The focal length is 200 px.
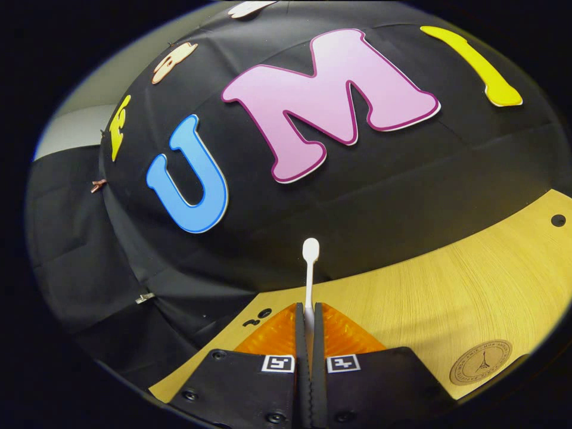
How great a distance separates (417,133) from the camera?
26.1 centimetres

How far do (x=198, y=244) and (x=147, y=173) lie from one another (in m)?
0.332

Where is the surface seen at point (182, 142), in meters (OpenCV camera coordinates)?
(-0.283, -0.219, 0.427)

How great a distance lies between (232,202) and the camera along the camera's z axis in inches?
18.22

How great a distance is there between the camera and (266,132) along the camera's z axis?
1.176 ft

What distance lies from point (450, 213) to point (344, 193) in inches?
9.84

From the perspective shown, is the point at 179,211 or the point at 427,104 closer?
the point at 427,104

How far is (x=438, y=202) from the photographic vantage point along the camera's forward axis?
303 millimetres

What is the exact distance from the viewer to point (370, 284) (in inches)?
15.31

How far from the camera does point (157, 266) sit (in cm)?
65.2

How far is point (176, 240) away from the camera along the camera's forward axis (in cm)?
59.5

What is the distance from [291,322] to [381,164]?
12.98 inches

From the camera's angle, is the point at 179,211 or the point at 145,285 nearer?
the point at 179,211

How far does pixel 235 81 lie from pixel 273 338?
495 mm

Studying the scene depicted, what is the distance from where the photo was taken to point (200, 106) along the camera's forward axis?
0.371 metres

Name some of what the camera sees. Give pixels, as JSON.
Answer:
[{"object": "toothbrush", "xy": [310, 267]}]

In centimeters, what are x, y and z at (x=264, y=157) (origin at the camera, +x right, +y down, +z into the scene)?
(-4.6, -13.6, 38.5)

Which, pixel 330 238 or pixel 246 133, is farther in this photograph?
pixel 330 238
